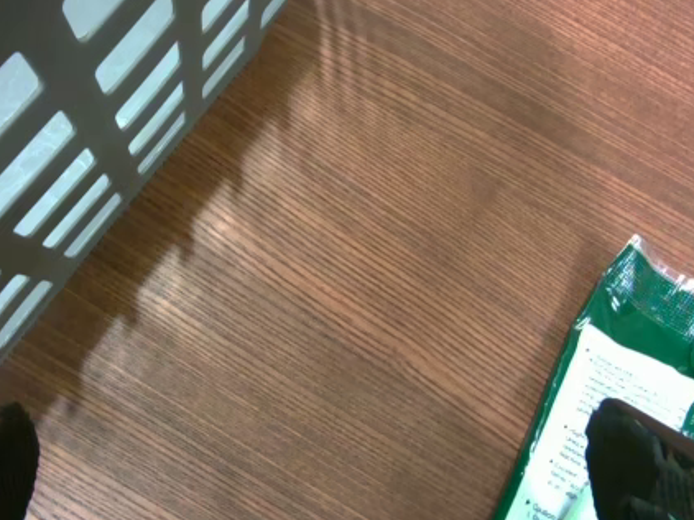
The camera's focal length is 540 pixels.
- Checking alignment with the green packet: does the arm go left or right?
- Right.
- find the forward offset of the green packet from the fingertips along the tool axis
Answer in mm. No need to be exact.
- 116 mm.
